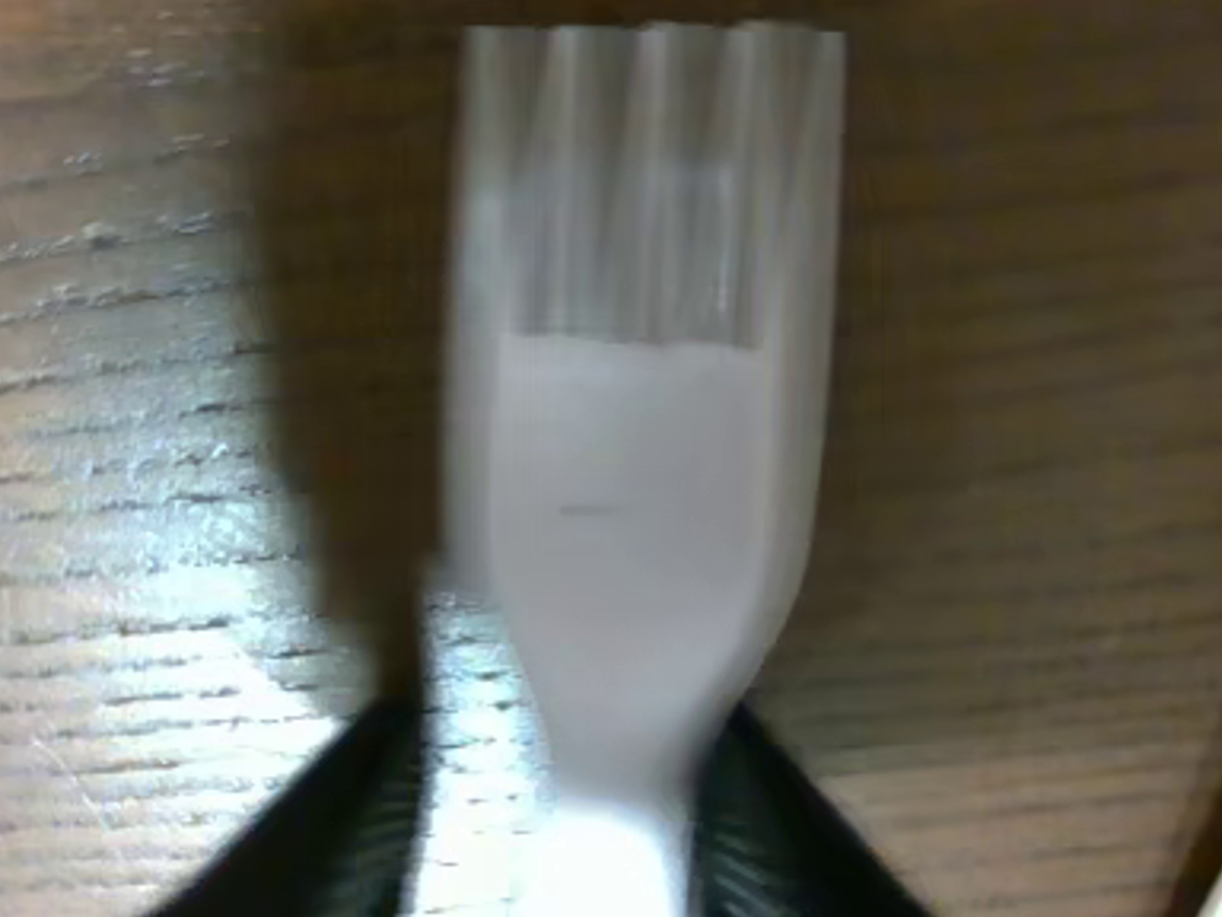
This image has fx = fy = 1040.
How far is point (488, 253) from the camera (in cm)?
7.6
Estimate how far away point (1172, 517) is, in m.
0.087
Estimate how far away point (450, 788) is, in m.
0.098
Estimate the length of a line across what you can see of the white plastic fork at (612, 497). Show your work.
True size: about 3.0 cm
Endpoints: (449, 491), (811, 506)
Size in the image = sqrt((811 - 449)^2 + (506 - 491)^2) = 362 px
